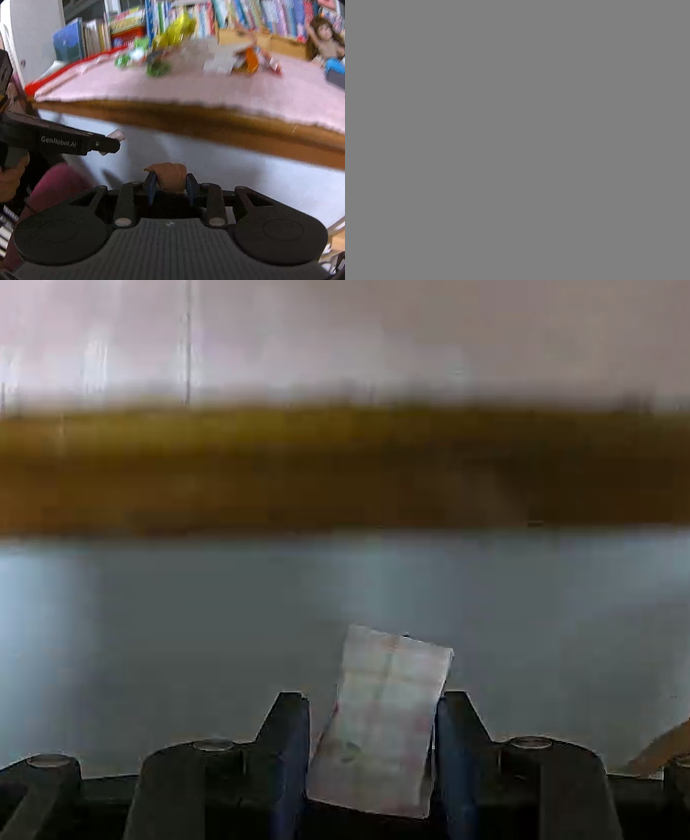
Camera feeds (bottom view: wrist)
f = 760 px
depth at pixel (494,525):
0.245 meters
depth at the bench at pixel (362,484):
0.220 meters
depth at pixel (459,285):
0.218 meters
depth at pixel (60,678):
0.310 meters
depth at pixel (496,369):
0.190 meters
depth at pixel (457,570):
0.297 meters
